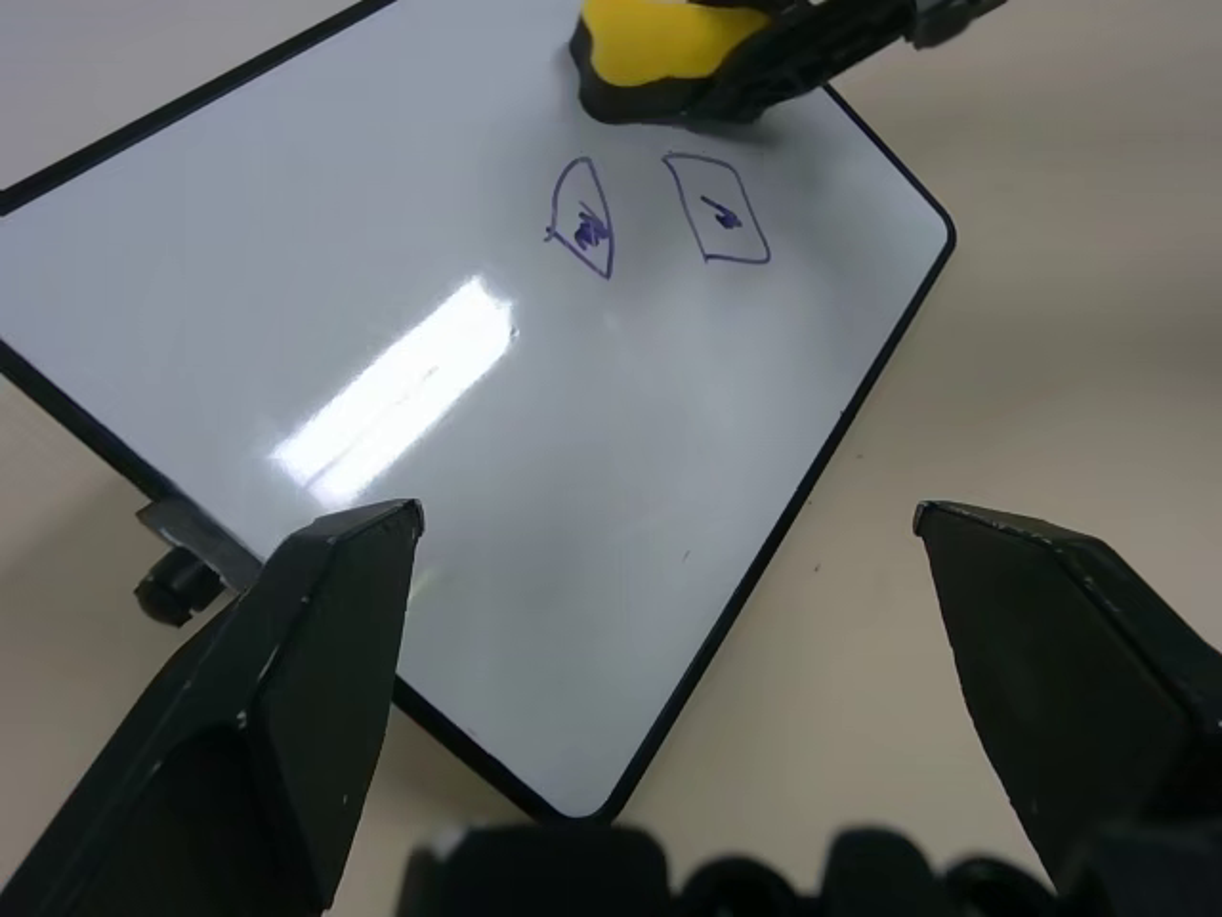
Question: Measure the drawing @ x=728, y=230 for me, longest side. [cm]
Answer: 4.1 centimetres, roughly.

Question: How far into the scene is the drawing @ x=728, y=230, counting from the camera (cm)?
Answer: That's 25.4 centimetres.

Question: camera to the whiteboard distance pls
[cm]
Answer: Somewhere near 19.3 centimetres.

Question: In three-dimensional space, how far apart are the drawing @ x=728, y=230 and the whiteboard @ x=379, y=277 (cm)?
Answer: Estimated: 12.1 centimetres.

